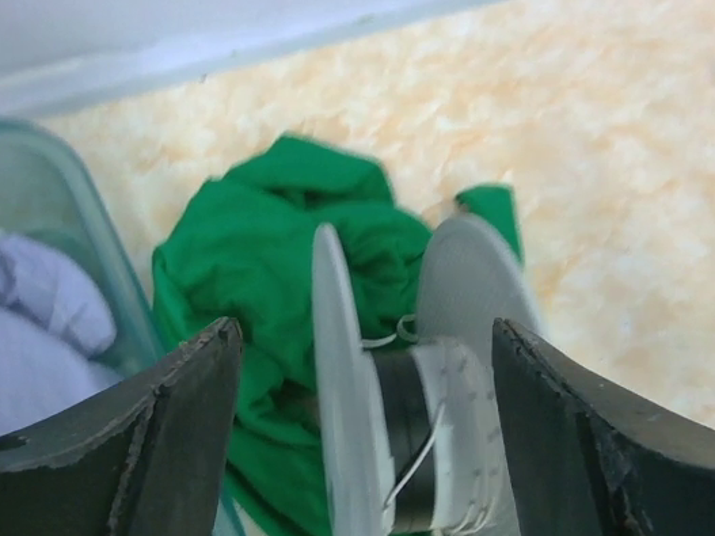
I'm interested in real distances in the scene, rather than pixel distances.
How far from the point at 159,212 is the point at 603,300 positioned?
32.2 cm

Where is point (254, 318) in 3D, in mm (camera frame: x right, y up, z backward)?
(-60, -29, -343)

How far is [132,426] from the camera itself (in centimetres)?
8.2

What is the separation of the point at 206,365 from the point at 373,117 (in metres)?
0.369

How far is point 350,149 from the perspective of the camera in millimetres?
447

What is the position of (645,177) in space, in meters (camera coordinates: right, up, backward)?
(0.216, 0.068, -0.434)

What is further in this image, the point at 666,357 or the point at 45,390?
the point at 666,357

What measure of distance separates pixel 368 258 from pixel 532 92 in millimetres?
206

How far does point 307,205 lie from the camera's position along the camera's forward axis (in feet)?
1.317

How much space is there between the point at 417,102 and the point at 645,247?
0.663 feet

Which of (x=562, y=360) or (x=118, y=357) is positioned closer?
(x=562, y=360)

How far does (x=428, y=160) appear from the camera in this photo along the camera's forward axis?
442 mm

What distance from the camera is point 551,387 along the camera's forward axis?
10.0cm

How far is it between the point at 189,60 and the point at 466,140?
236mm

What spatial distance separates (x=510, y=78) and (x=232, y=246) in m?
0.271

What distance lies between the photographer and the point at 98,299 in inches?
14.50

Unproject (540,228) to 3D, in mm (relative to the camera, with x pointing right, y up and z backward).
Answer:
(132, 29, -420)

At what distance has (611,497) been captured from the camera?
76 mm

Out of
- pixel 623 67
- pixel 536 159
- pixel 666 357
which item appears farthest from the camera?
pixel 623 67

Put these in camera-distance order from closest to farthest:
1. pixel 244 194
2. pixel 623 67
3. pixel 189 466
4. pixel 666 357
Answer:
pixel 189 466
pixel 244 194
pixel 666 357
pixel 623 67

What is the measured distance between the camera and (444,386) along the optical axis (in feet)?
0.794

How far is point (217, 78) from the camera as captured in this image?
18.65 inches
